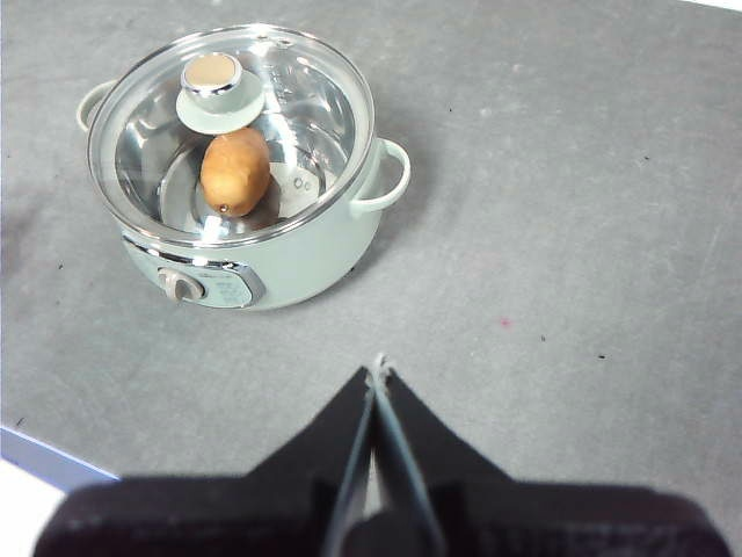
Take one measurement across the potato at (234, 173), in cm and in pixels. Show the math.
True size ≈ 6.4 cm
Edge pixels: (200, 181), (270, 166)
Size in the image = √((270 - 200)² + (181 - 166)²) = 72 px
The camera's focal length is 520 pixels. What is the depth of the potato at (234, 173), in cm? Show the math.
Distance from the camera = focal length × true size / size in the image = 520 × 6.4 / 72 = 46.2 cm
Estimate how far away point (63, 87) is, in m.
0.654
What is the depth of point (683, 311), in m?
0.497
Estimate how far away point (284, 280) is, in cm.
44.0
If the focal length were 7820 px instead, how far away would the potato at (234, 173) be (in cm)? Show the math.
Distance from the camera = focal length × true size / size in the image = 7820 × 6.4 / 72 = 695.1 cm
